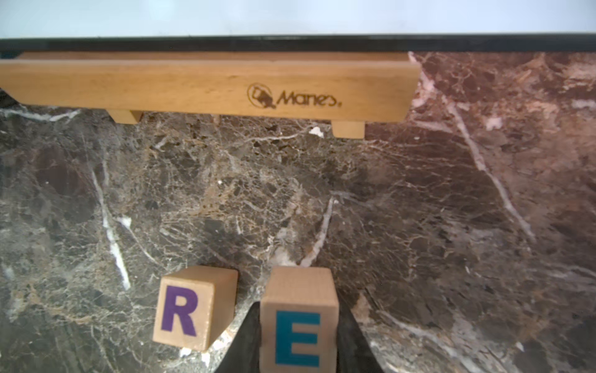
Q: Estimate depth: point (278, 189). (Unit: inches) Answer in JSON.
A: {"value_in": 5.2}
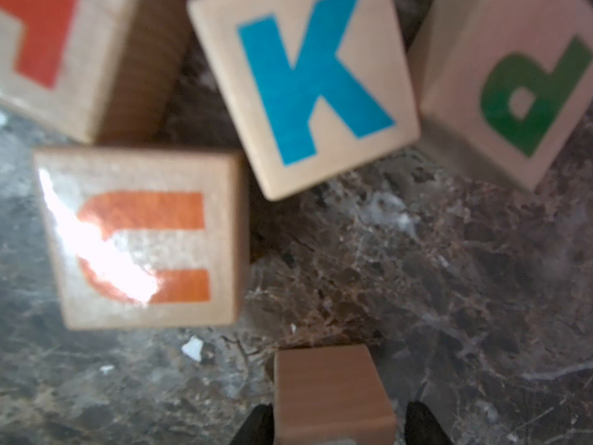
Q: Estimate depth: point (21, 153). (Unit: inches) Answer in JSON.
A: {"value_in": 3.1}
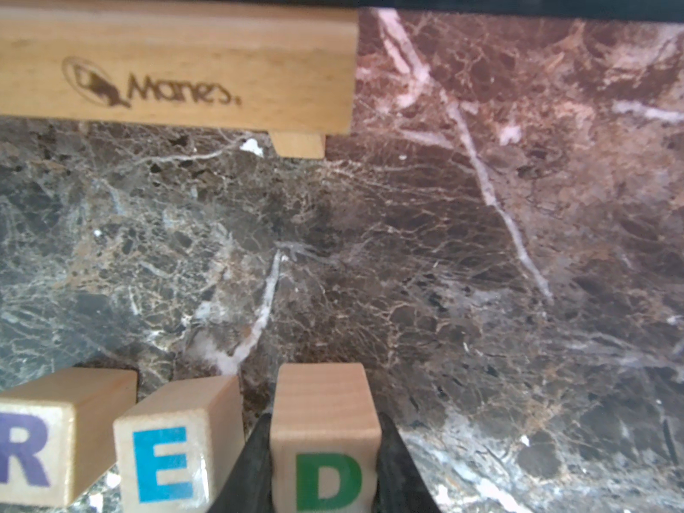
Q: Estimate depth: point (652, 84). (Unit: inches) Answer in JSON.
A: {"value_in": 4.8}
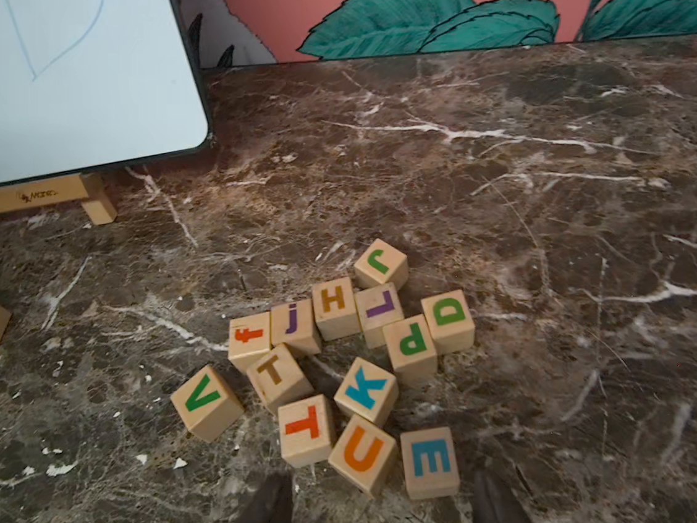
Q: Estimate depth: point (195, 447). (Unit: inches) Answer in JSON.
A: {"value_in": 11.6}
